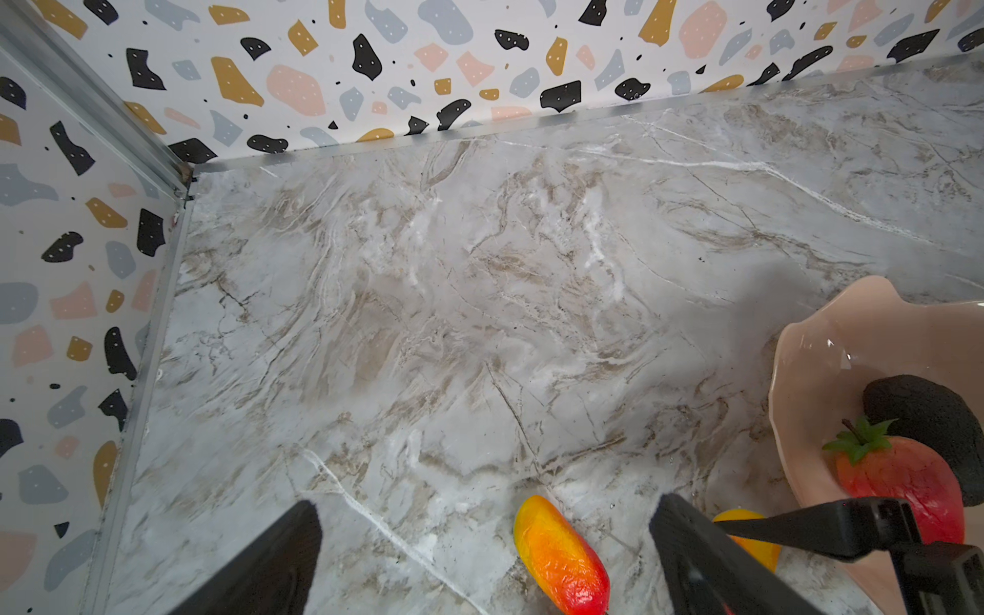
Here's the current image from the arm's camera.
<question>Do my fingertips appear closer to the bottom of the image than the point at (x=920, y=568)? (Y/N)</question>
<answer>N.</answer>
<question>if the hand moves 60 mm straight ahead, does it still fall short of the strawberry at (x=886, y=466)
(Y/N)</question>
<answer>Y</answer>
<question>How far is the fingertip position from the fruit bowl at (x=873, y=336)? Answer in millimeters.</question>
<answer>394 mm away.</answer>
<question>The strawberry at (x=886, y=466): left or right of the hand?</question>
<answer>Right, judging by the image.</answer>
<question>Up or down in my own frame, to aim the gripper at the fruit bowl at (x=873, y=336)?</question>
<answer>It's down in the gripper's frame.</answer>
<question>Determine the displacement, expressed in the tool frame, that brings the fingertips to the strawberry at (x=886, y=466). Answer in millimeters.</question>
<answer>The gripper should go 297 mm to the right, 115 mm down and 117 mm forward.</answer>
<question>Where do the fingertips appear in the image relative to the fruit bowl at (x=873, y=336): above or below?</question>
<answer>The fingertips appear below the fruit bowl at (x=873, y=336) in the image.</answer>
